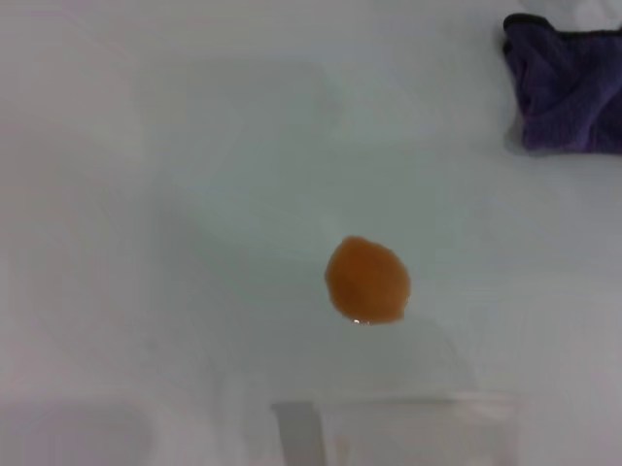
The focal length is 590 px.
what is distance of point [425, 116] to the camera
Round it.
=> Approximately 13 in.
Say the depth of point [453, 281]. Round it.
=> Approximately 11 in.
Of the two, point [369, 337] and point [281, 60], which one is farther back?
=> Point [281, 60].
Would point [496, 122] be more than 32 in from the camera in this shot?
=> Nope.
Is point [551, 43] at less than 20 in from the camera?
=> Yep.
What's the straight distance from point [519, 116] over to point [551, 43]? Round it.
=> Approximately 2 in.
